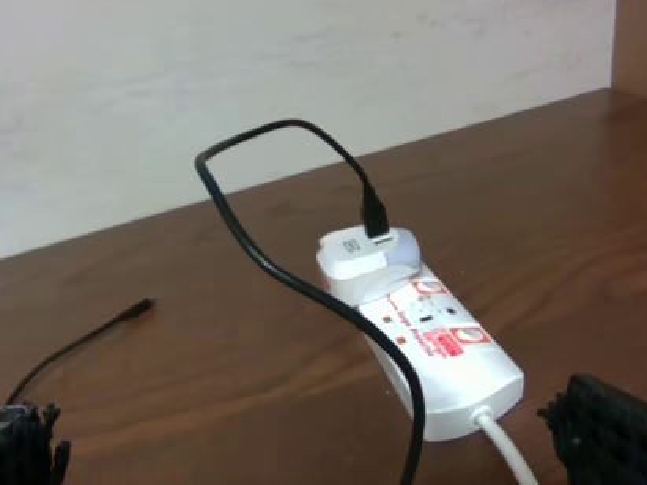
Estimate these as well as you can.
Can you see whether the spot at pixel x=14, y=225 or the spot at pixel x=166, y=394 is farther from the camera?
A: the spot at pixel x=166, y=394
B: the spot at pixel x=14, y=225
B

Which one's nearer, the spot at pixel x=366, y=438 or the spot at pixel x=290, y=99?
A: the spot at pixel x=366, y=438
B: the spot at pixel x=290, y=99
A

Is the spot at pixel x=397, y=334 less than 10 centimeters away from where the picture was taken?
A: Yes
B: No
B

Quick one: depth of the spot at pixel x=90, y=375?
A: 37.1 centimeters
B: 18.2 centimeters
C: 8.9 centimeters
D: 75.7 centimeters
A

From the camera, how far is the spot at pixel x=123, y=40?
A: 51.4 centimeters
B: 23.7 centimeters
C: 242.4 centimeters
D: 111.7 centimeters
A

